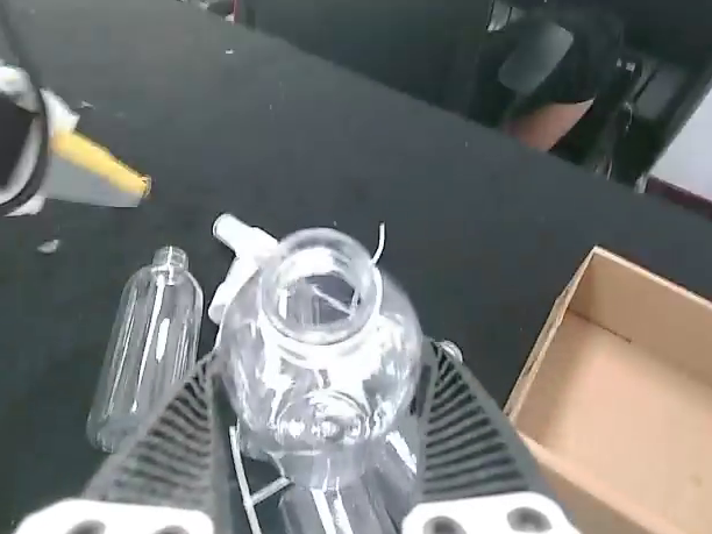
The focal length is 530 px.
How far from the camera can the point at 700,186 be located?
1.477m

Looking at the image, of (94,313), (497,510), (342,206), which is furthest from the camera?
(342,206)

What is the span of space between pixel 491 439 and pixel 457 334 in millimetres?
239

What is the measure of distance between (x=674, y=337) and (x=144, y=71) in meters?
0.461

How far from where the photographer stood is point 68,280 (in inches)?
12.40

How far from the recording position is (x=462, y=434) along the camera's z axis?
0.322 ft

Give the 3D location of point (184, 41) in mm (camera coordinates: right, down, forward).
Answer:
(-166, -219, 509)

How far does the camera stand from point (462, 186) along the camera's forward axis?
0.429 meters

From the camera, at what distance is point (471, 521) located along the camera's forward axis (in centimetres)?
7.7

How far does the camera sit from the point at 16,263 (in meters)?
0.317

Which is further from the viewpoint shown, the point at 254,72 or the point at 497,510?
the point at 254,72

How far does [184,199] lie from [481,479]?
330 mm

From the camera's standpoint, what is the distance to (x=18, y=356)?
282 millimetres

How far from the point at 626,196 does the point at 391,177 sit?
20.0cm

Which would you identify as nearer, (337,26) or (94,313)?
(94,313)

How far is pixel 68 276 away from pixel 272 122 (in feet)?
0.692

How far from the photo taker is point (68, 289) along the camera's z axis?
0.312m

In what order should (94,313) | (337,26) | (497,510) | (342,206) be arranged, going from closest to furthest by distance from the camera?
1. (497,510)
2. (94,313)
3. (342,206)
4. (337,26)

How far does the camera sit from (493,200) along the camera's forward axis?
423mm

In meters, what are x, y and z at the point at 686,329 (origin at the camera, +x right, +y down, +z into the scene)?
(0.198, 0.038, 0.323)

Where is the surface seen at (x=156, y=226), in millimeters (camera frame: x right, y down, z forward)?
(-134, -27, 354)

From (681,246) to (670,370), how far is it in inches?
5.01
